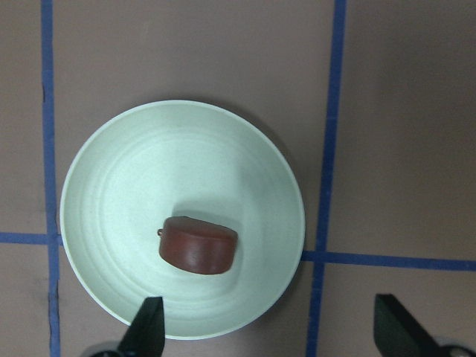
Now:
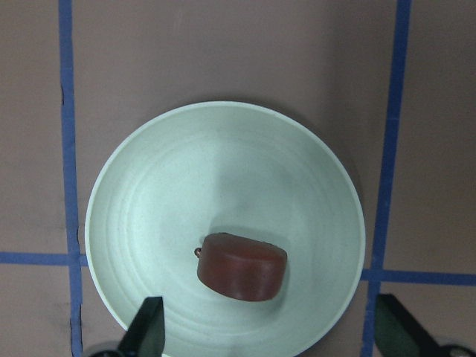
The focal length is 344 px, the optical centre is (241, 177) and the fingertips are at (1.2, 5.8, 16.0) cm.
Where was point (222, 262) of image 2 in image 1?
[181, 241]
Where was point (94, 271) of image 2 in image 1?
[69, 249]
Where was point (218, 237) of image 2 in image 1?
[178, 220]
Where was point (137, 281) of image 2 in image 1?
[108, 258]
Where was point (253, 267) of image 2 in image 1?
[208, 246]
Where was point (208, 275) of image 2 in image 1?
[169, 253]
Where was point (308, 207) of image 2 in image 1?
[258, 194]
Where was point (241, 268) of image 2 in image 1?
[198, 247]
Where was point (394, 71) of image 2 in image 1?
[332, 77]
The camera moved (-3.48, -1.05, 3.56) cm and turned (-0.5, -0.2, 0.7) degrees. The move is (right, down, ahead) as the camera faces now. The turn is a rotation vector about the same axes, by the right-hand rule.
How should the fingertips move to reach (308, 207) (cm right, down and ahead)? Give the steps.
Match in image 1: (258, 194)
Lens distortion: small
Corrected for the turn = (258, 194) rotated by (0.5, 0.2, -0.7) degrees = (259, 191)
Parallax in x = 259 - 308 = -49 px
Pixels from centre = 259 - 241 = 18 px
Depth = (focal length * move right - pixels from centre * move ahead) / parallax = (344 * (-3.48) - 18 * 3.56) / (-49) = (-1197.12 - 64.08) / (-49) = -1261.2 / (-49) = 25.7 cm
Right of the camera = (x - centre x) * depth / focal length = (308 - 241) * 25.7 / 344 = 5.0 cm
Down from the camera = (y - centre y) * depth / focal length = (207 - 177) * 25.7 / 344 = 2.2 cm
Offset = (right, down, depth) - fingertips = (5.0, 2.2, 25.7) - (1.2, 5.8, 16.0) = (3.8, -3.6, 9.7) cm
If I closed now, would that point be between the fingertips? no
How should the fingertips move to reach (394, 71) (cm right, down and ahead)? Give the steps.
Match in image 1: (332, 77)
Lens distortion: small
Corrected for the turn = (332, 77) rotated by (0.5, 0.2, -0.7) degrees = (332, 73)
Parallax in x = 332 - 394 = -62 px
Pixels from centre = 332 - 241 = 91 px
Depth = (focal length * move right - pixels from centre * move ahead) / parallax = (344 * (-3.48) - 91 * 3.56) / (-62) = (-1197.12 - 323.96) / (-62) = -1521.08 / (-62) = 24.5 cm
Right of the camera = (x - centre x) * depth / focal length = (394 - 241) * 24.5 / 344 = 10.9 cm
Down from the camera = (y - centre y) * depth / focal length = (71 - 177) * 24.5 / 344 = -7.5 cm
Offset = (right, down, depth) - fingertips = (10.9, -7.5, 24.5) - (1.2, 5.8, 16.0) = (9.7, -13.3, 8.5) cm
If I closed now, would that point be between the fingertips? no
